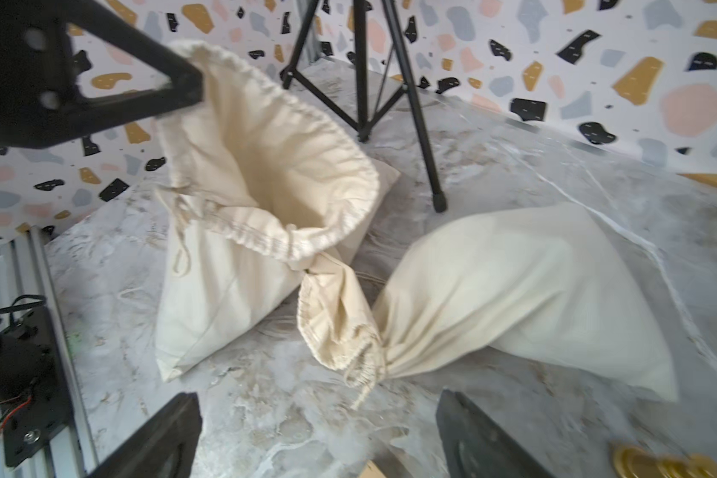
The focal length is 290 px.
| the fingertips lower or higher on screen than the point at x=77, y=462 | Higher |
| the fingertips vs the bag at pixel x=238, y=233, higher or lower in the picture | Lower |
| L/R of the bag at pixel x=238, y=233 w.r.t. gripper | Left |
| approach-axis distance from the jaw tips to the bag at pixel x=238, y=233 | 0.10m |
